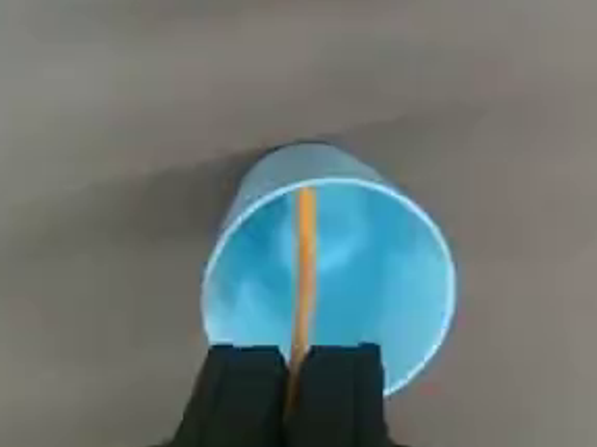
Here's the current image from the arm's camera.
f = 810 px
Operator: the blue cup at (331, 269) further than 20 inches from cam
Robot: nope
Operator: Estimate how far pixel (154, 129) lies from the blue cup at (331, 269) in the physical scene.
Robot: approximately 3.4 inches
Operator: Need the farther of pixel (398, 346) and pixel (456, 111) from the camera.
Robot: pixel (456, 111)
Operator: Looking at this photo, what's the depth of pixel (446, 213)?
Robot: approximately 13.0 inches
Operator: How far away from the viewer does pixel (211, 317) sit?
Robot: approximately 9.9 inches
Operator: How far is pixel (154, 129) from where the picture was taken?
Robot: approximately 12.0 inches
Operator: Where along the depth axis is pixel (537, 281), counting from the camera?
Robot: approximately 13.7 inches
